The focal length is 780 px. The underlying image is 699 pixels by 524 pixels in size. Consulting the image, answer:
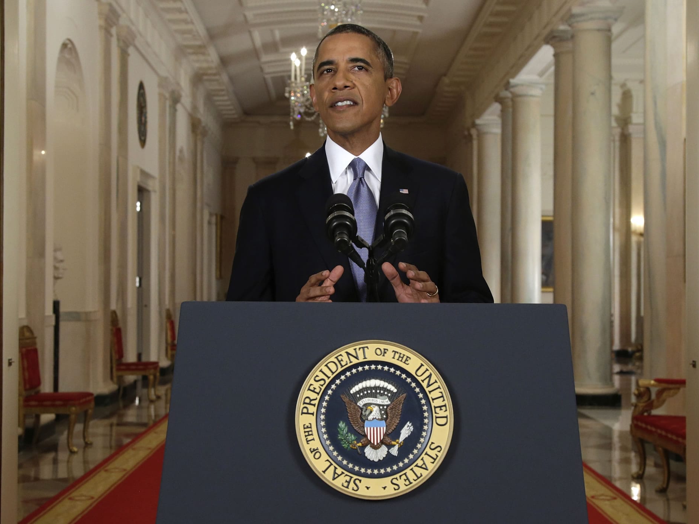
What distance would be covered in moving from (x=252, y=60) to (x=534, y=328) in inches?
639

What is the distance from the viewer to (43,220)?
7702mm

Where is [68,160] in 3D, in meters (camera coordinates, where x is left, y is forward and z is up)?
(3.32, 9.20, 1.21)

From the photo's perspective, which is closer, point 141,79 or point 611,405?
point 611,405

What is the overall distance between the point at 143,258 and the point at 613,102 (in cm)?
1049

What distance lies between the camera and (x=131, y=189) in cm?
1112

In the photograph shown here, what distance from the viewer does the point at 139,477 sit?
571 centimetres

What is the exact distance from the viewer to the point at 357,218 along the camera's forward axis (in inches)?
77.2

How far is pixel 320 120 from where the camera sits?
1855 centimetres

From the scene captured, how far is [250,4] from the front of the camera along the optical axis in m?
13.4

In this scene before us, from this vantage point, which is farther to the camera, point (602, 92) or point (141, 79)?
point (141, 79)

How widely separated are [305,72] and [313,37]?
71cm

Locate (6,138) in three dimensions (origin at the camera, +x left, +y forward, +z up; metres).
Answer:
(1.48, 3.36, 0.54)

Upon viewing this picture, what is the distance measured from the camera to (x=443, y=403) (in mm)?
1300

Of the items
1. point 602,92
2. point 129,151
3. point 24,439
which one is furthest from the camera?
point 129,151

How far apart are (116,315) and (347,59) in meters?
8.90

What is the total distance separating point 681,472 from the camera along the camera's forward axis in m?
6.17

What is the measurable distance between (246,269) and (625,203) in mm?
16253

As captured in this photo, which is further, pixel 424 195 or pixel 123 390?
pixel 123 390

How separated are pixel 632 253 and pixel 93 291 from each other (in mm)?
11807

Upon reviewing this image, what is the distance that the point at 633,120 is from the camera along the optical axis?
1658 cm

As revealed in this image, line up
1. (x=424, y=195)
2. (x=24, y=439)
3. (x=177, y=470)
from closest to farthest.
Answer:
(x=177, y=470), (x=424, y=195), (x=24, y=439)

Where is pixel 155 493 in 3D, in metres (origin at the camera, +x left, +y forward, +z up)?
(1.29, 5.16, -1.54)
